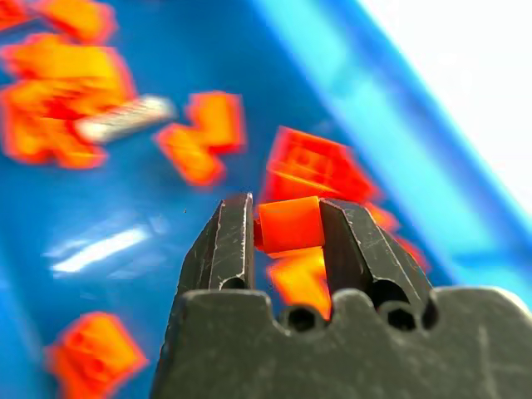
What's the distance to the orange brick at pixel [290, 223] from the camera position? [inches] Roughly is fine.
4 inches
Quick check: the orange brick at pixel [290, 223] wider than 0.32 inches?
yep
